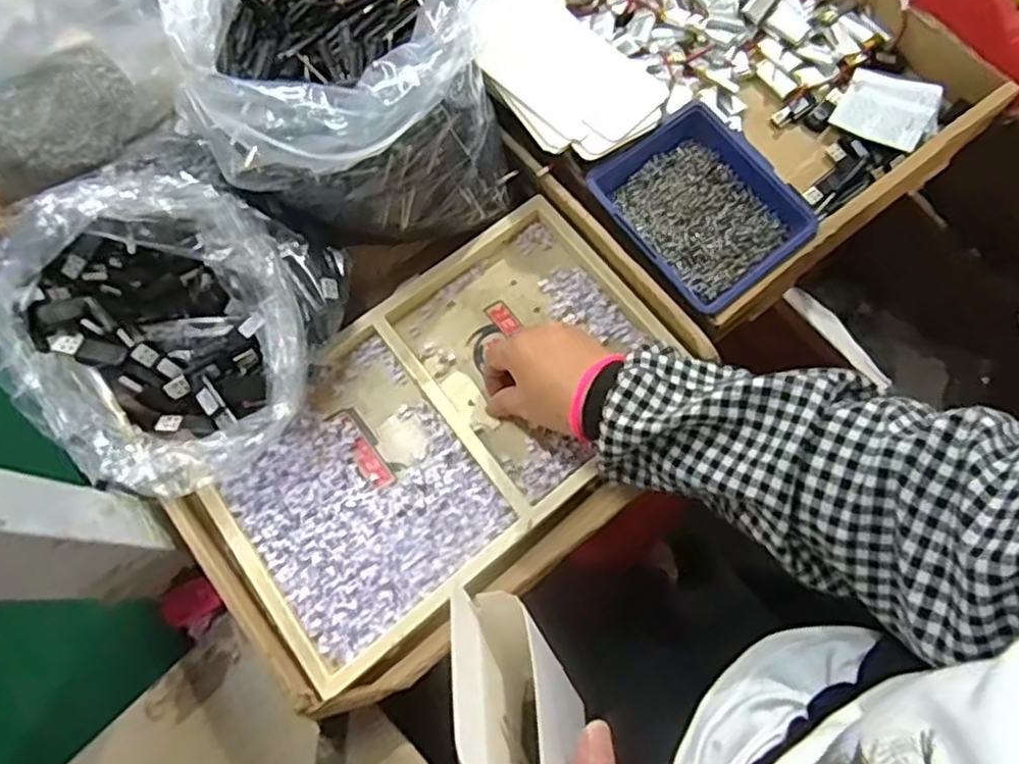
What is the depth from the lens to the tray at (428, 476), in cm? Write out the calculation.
Edge pixels: (254, 590), (618, 284)
True size across the view ≈ 33.9 cm
Size in the image = √((618 − 254)² + (590 − 284)²) = 476 px
Focal length ≈ 700 px
Distance = focal length × true size / size in the image = 700 × 33.9 / 476 = 49.9 cm
